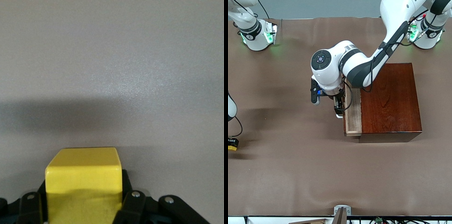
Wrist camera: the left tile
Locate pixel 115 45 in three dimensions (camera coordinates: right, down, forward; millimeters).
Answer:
(3, -58, 158)

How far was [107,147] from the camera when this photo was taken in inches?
6.19

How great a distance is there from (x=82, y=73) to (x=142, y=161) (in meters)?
0.10

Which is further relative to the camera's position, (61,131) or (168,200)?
(61,131)

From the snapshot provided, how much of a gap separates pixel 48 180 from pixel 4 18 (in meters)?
0.14

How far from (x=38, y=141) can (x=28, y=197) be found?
58mm

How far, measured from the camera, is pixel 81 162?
0.12m

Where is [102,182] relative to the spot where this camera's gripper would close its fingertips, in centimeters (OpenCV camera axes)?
(1.5, -1.7, -5.0)

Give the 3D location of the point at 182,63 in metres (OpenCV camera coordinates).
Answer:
(0.062, -0.042, 0.163)

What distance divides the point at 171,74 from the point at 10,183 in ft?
0.58

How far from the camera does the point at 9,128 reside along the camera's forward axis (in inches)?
6.14

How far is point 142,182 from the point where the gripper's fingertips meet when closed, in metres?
0.05

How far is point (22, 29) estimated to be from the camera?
15.2 centimetres

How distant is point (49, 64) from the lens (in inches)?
6.12

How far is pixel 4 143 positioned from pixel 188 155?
0.17 metres

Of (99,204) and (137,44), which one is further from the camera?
(137,44)

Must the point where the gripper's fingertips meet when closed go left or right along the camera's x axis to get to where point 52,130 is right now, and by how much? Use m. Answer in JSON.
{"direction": "left", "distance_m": 0.032}

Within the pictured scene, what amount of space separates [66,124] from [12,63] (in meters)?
0.07

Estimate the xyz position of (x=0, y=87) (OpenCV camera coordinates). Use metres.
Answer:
(-0.099, -0.022, 0.154)

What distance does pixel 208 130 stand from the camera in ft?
0.55

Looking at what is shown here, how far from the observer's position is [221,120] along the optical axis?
0.549ft

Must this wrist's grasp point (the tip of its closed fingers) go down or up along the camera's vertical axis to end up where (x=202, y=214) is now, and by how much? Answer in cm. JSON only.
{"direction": "down", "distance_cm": 3.5}

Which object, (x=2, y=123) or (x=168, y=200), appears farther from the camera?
(x=2, y=123)

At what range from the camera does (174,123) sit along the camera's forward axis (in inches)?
6.50

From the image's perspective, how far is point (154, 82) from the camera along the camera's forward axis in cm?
16.2
